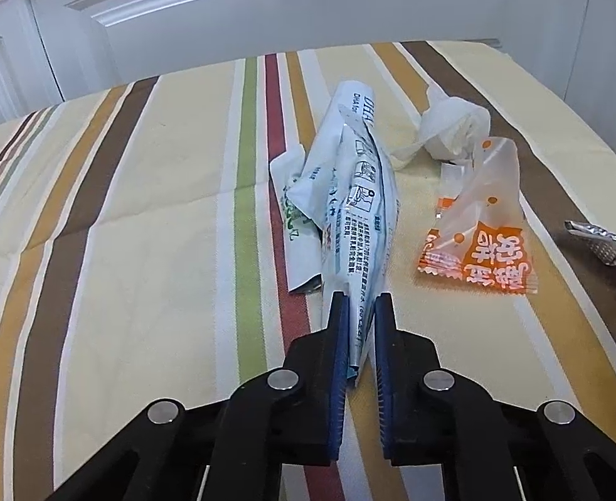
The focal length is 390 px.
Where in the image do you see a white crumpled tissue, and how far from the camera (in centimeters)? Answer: 453,128, 19 cm
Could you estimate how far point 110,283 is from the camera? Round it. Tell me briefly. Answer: The camera is 19 cm from point 110,283.
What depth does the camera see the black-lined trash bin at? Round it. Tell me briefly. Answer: This image doesn't seem to have a black-lined trash bin in it.
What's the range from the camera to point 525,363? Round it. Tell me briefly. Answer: About 13 cm.
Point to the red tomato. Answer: I don't see a red tomato.
